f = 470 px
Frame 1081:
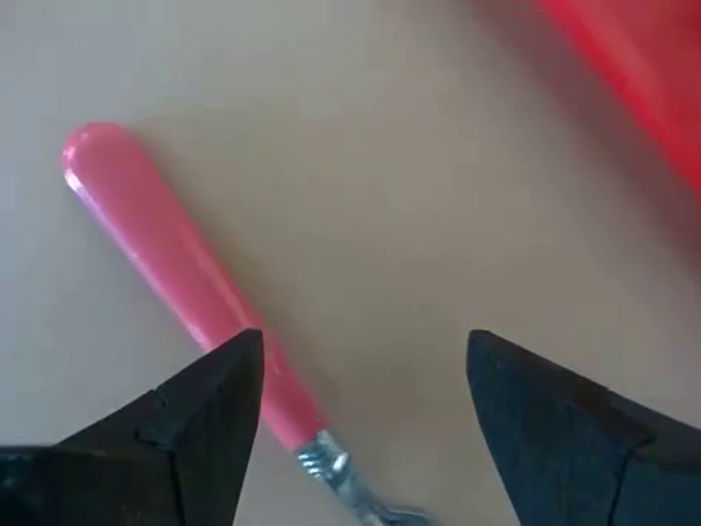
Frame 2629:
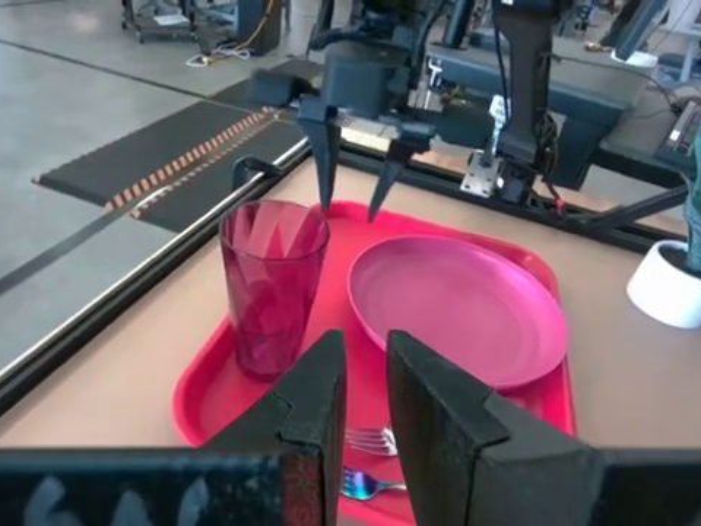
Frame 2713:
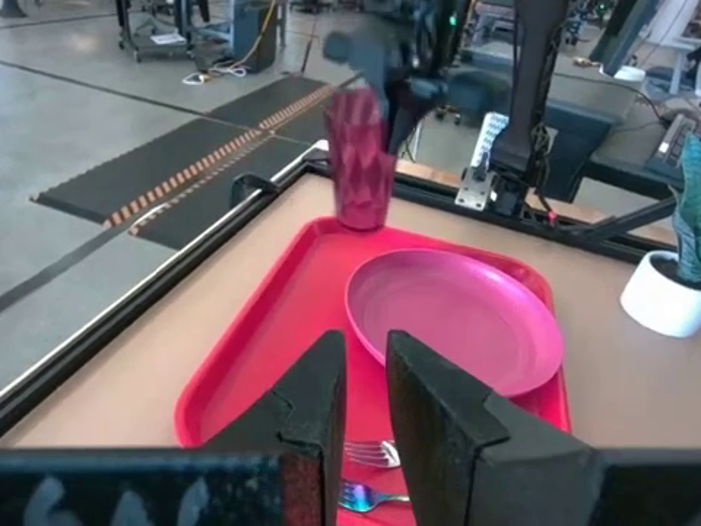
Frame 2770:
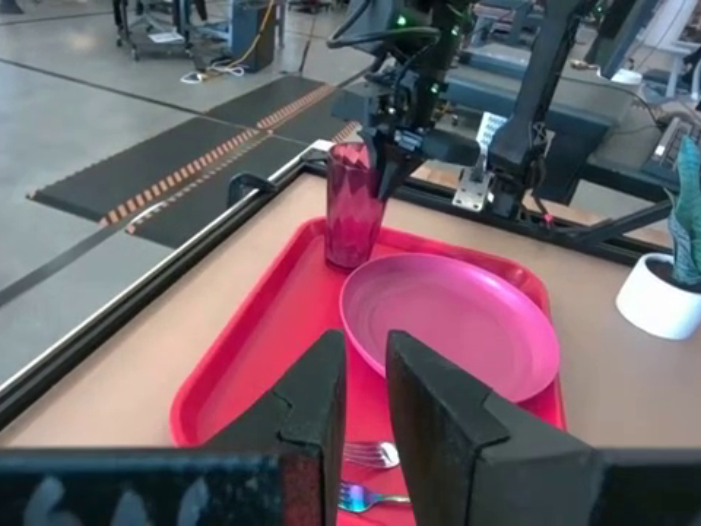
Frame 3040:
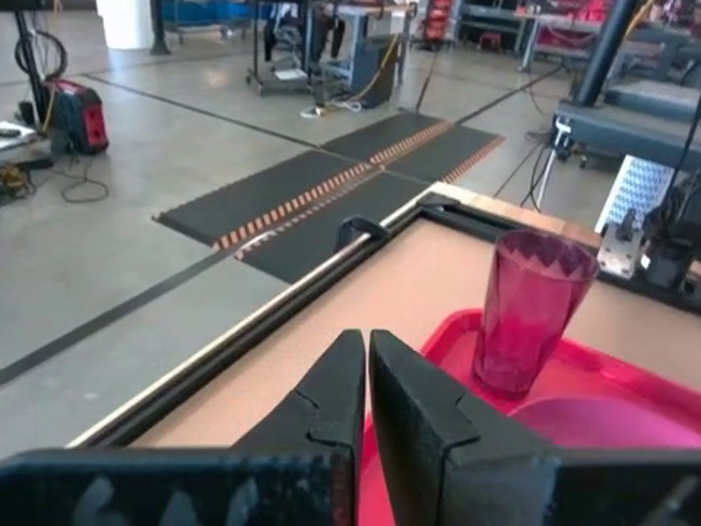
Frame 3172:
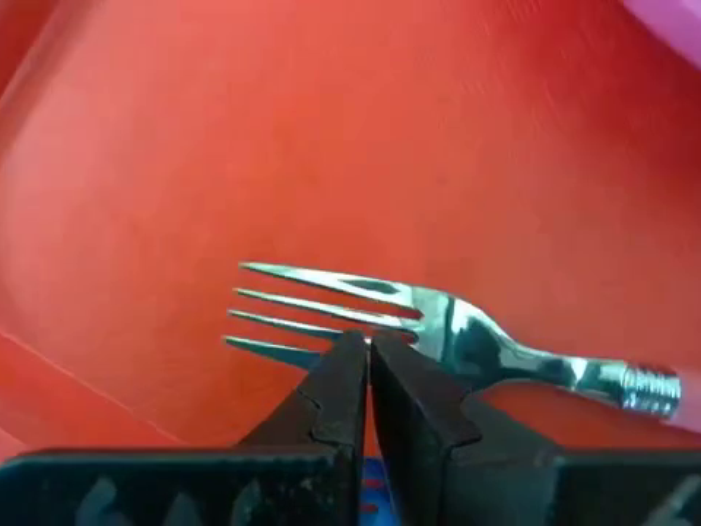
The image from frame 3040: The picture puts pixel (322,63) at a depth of 494.4 cm.
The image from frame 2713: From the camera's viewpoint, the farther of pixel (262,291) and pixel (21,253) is pixel (21,253).
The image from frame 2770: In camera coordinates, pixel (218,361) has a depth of 47.9 cm.
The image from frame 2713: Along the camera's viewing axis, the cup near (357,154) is 49.8 cm out.
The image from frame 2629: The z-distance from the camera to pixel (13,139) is 262.0 cm.
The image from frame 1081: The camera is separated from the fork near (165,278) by 12.1 cm.
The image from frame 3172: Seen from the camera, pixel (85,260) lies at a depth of 14.4 cm.
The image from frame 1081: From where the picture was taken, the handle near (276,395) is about 12.5 cm away.
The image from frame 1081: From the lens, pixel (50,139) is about 12.4 cm away.
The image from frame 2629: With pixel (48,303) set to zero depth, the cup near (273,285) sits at -131.0 cm.
